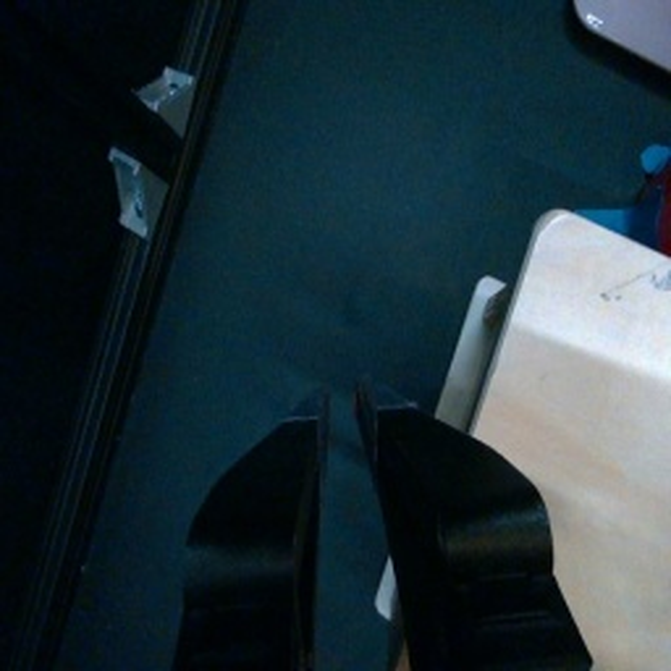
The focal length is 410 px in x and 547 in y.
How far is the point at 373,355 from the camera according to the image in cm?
32.3

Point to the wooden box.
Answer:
[591,342]

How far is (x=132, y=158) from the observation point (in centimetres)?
29.6
